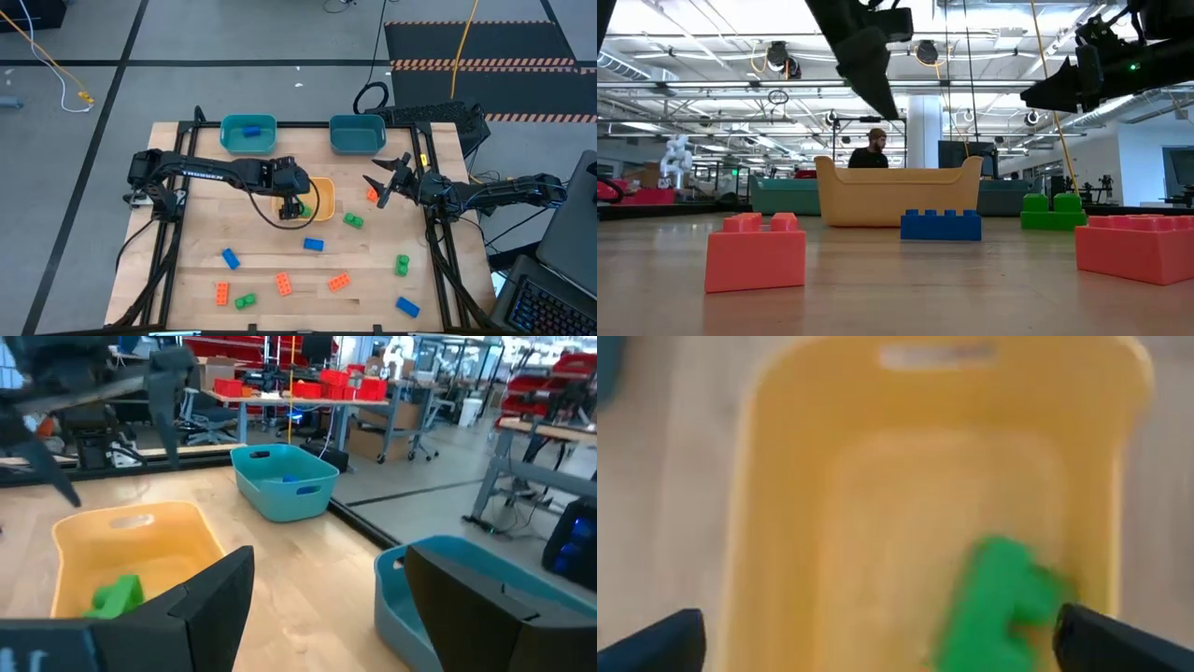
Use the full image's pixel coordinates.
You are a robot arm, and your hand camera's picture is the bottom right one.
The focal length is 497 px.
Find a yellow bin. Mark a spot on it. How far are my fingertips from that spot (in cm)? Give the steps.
Where the fingertips would meet: pixel (880, 638), depth ≈ 11.0 cm
Yellow bin: pixel (785, 577), depth ≈ 21.7 cm
Forward = object depth − fingertip depth = 21.7 − 11.0 = 10.7 cm
Right of the fingertips ≈ -3.2 cm
Down from the fingertips ≈ -0.8 cm
Total distance = √(forward² + right² + down²) = √(10.7² + (-3.2)² + (-0.8)²) = 11.2 cm
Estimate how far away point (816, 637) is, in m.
0.25
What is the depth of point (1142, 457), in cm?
23.4
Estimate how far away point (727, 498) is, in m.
0.29
